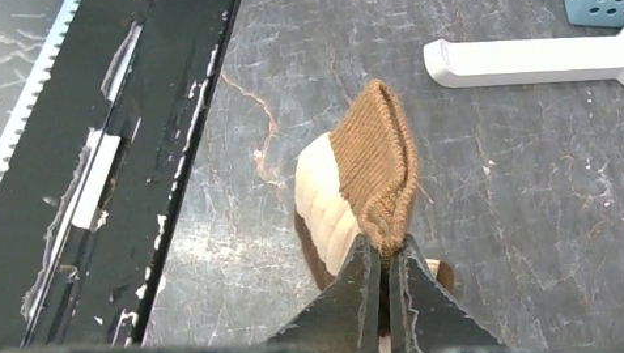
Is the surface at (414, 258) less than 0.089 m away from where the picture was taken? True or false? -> False
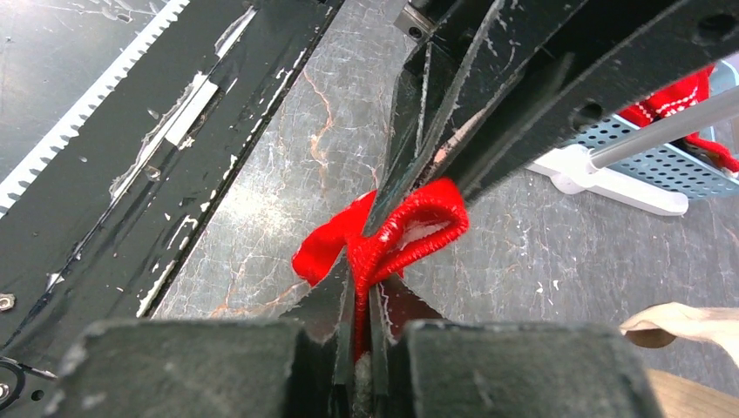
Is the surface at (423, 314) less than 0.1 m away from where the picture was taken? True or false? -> True
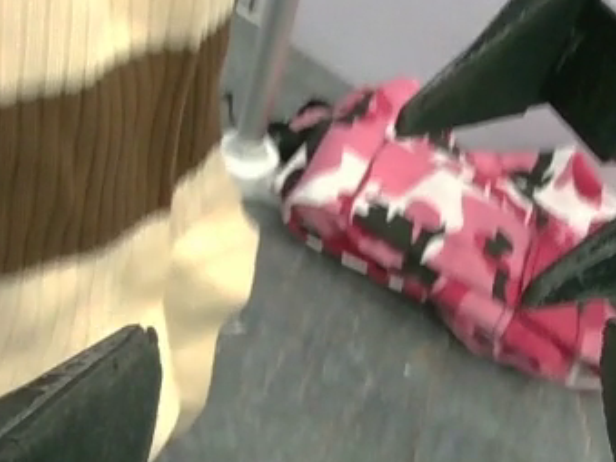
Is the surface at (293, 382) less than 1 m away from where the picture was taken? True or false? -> True
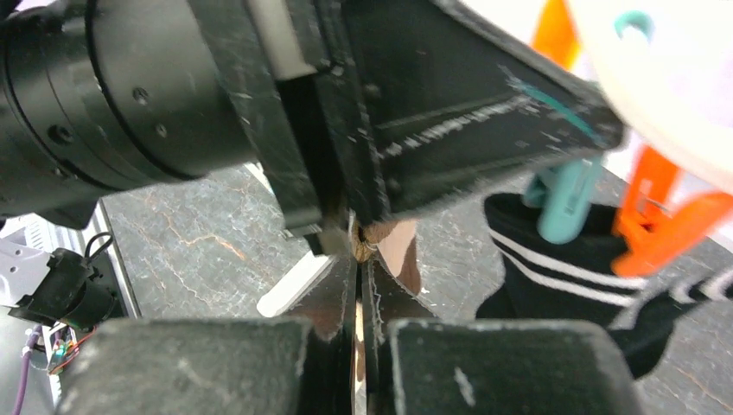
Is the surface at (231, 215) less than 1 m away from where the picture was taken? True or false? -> True
